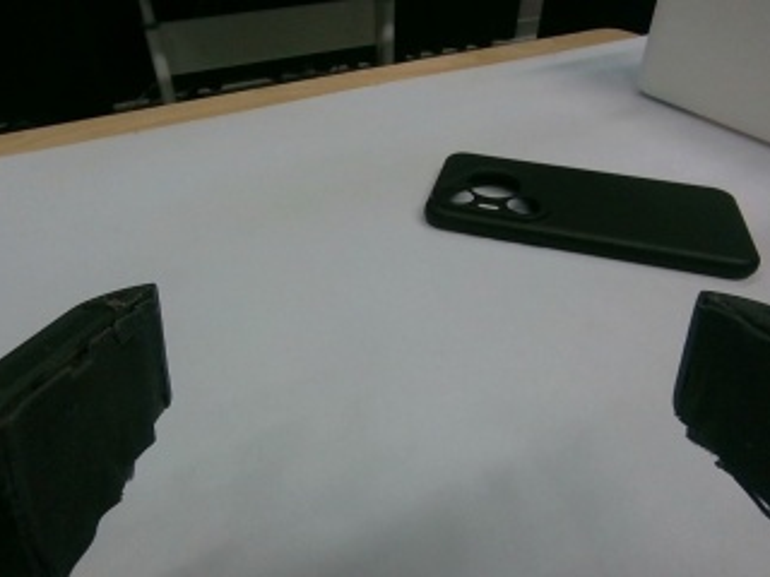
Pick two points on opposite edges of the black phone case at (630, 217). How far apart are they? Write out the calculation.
True size ≈ 16.0 cm
Edges: (437, 185), (750, 238)
Size in the image = √((750 - 437)² + (238 - 185)²) = 317 px
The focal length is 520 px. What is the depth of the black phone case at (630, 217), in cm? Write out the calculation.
Depth = focal length · true size / size in the image = 520 · 16.0 / 317 = 26.2 cm
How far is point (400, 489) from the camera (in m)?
0.17
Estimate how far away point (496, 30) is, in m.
2.52
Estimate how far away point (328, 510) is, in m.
0.16
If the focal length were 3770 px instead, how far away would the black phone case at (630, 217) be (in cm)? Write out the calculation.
Depth = focal length · true size / size in the image = 3770 · 16.0 / 317 = 190.3 cm
